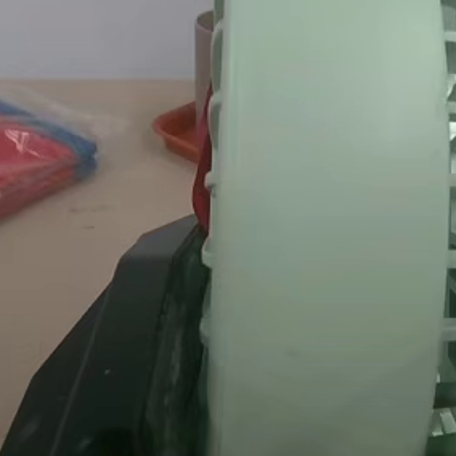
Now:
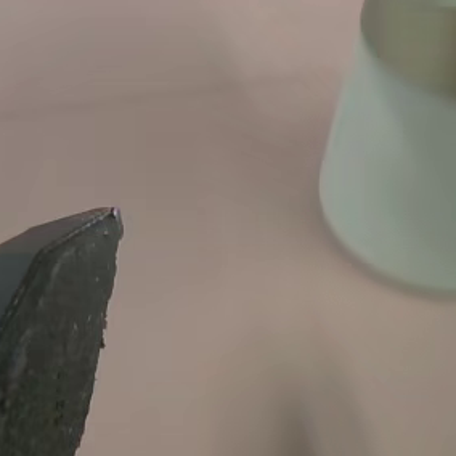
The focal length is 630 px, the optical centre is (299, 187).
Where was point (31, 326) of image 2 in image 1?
on the gripper
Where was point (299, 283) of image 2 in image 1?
out of view
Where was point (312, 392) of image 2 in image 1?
out of view
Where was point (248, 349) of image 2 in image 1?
out of view
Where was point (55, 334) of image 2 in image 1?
on the gripper
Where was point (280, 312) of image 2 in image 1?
out of view
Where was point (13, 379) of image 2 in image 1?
on the gripper
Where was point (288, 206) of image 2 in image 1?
out of view
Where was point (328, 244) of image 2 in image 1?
out of view
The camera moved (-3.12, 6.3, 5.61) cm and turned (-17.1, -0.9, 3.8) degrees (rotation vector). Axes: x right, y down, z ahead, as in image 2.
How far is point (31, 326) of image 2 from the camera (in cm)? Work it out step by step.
Same point in image 1: it moves with the camera, so can't triangulate
Depth ≈ 6.7 cm
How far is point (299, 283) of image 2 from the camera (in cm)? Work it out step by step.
Same point in image 1: out of view, so can't triangulate
Depth ≈ 19.0 cm
